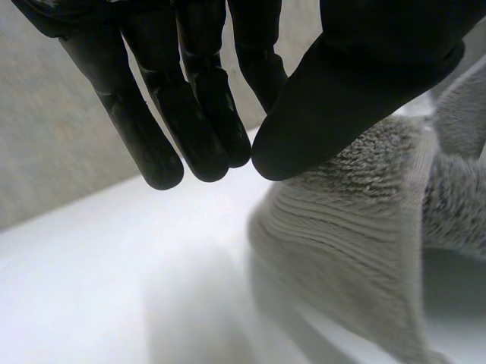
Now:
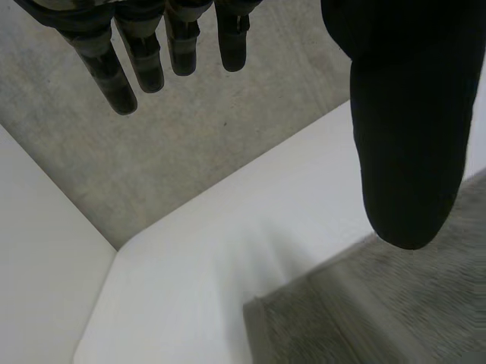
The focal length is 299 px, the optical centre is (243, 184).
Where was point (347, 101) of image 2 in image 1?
hidden
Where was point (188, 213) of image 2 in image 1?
[64, 216]
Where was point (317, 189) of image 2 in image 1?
[178, 208]
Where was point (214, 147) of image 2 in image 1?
[104, 156]
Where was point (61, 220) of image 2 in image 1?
out of view
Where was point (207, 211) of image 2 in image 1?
[83, 217]
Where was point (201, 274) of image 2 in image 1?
[55, 274]
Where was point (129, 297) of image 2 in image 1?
out of view
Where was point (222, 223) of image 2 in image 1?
[92, 229]
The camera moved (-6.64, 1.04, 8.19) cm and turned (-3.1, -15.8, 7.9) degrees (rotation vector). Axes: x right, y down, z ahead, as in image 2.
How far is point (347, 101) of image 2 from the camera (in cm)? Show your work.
Match in image 1: hidden, so can't triangulate
Estimated depth ≈ 66.2 cm
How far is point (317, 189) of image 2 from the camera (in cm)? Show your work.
Match in image 1: (178, 208)
Lens distortion: small
With the camera's turn undone = (178, 208) rotated by (3.1, 15.8, -7.9) degrees = (264, 194)
Shift in x = 264 − 317 = -53 px
Pixels from centre = 264 − 243 = 21 px
Depth = (focal length × move right − pixels from centre × move ahead) ÷ shift = (299 × (-6.64) − 21 × 8.19) ÷ (-53) = (-1985.36 − 171.99) ÷ (-53) = -2157.35 ÷ (-53) = 40.7 cm
